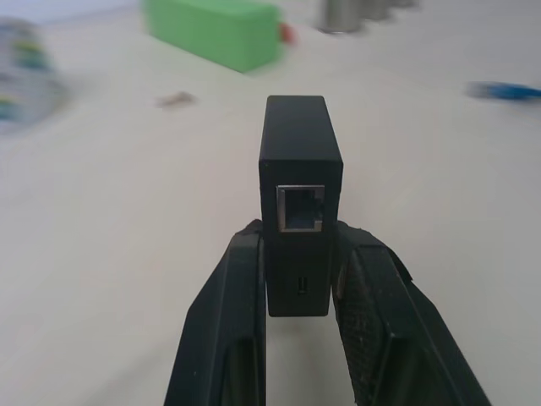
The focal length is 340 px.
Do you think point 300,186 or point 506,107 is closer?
point 300,186

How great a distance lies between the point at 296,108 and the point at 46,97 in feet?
0.808

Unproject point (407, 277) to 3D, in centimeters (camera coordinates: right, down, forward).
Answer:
(2.9, 1.5, 7.0)

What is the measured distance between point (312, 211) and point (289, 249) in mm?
12

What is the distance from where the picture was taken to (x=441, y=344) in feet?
0.195

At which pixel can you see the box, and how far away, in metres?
(301, 169), 0.078 metres

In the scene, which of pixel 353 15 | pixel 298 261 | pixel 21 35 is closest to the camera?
pixel 298 261

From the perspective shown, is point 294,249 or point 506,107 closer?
point 294,249

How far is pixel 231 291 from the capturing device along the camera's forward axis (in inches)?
2.60

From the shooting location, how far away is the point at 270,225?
0.277 feet

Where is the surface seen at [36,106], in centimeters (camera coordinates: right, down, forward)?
(-17.9, -7.6, 25.4)

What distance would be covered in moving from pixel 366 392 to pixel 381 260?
0.088ft

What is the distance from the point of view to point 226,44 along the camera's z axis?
0.309m

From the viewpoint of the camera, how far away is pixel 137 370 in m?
0.119

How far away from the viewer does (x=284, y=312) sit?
9.7 cm

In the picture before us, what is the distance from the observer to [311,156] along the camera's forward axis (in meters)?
0.078

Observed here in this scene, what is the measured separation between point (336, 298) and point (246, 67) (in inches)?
10.88

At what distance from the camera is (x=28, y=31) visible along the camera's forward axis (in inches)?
9.61
